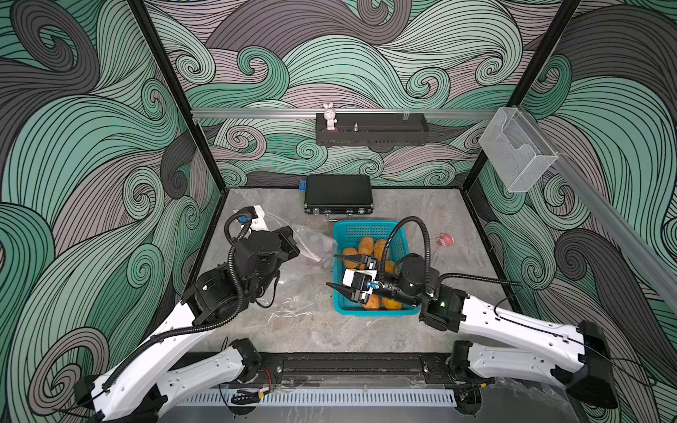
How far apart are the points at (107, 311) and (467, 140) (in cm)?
133.1
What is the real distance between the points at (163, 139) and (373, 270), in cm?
81.0
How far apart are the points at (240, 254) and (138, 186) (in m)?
0.549
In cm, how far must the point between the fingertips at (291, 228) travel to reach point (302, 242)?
5.2
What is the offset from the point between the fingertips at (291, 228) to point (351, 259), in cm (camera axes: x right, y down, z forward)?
14.7, 6.4, -6.7
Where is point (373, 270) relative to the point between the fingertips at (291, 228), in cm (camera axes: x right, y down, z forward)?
19.2, 8.6, -8.5
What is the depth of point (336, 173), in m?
1.222
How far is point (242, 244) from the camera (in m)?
0.420
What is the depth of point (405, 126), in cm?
96.3
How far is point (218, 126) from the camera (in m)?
1.029
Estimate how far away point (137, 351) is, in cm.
38.6
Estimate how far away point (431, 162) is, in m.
1.166
